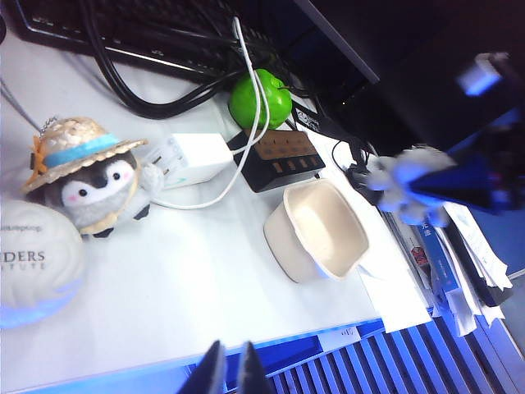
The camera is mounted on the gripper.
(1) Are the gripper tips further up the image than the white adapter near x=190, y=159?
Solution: No.
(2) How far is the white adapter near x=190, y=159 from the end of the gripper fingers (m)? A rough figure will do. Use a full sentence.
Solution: The white adapter near x=190, y=159 lies roughly 0.22 m from the fingertips.
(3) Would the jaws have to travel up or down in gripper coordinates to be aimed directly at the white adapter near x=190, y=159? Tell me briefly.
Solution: It's down.
